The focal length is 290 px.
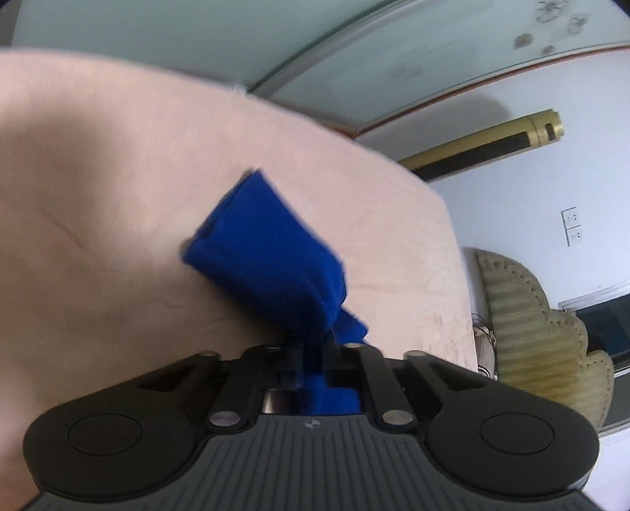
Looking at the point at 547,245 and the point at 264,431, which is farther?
the point at 547,245

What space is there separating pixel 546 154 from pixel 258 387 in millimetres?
1474

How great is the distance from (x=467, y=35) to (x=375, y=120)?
707mm

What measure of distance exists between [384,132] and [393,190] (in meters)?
1.175

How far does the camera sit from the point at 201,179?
125mm

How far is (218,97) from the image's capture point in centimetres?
14.1

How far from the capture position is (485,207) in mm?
1175

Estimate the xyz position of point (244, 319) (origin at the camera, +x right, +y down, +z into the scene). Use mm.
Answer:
(-30, 26, 129)

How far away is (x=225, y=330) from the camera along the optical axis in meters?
0.120

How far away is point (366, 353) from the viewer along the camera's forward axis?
0.094m

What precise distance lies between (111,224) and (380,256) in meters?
0.218

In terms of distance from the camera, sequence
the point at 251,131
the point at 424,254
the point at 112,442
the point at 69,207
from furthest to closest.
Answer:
the point at 424,254, the point at 251,131, the point at 69,207, the point at 112,442

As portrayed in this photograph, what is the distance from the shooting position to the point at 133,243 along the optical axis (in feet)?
0.312

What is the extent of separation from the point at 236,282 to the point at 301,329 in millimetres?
34

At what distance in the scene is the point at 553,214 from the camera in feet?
3.267

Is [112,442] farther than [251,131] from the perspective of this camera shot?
No

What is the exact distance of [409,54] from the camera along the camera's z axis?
2.309 feet

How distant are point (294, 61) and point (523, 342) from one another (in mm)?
1545

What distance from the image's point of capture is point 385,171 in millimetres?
330

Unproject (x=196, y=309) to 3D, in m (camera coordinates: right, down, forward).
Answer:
(-0.046, 0.019, 0.111)

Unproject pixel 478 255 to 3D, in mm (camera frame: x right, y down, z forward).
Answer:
(786, -31, 1229)

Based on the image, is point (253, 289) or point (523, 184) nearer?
point (253, 289)

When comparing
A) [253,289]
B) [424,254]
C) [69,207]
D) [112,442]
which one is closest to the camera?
[112,442]
